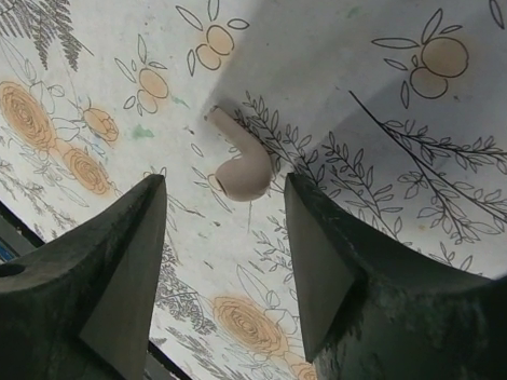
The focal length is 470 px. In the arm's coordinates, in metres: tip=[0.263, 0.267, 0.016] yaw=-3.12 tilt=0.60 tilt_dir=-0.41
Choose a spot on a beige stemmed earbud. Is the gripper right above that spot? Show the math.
Beige stemmed earbud: at (241, 164)
Going straight down, the gripper lands at: (232, 175)
Offset right in the image ≈ 0.001 m
Offset up in the image ≈ 0.004 m
Image right, in the arm's axes = (cos(yaw), sin(yaw)) = (cos(-3.12), sin(-3.12)) = (-1.000, -0.022)
Image up, in the arm's axes = (-sin(yaw), cos(yaw)) = (0.022, -1.000)
Move = offset right · image right + offset up · image up = 0.001 · (-1.000, -0.022) + 0.004 · (0.022, -1.000) = (-0.001, -0.004) m
New position = tip + move = (0.263, 0.267) + (-0.001, -0.004) = (0.262, 0.263) m
Distance to move = √((-0.001)² + (-0.004)²) = 0.004 m
Lined up (within 0.02 m)? 0.004 < 0.02, so yes
